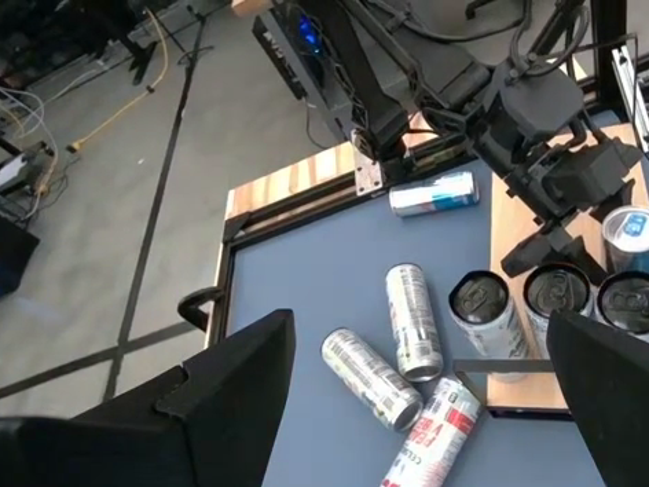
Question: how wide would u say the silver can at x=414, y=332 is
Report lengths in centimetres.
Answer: I'd say 5.4 centimetres.

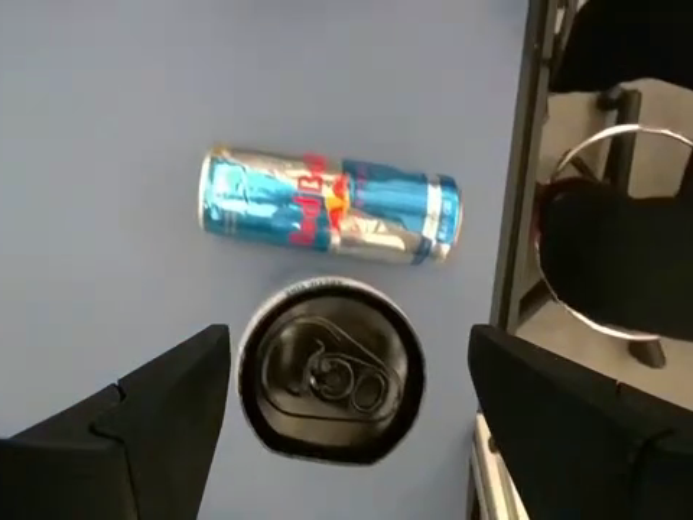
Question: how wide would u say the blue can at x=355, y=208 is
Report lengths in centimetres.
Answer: I'd say 4.8 centimetres.

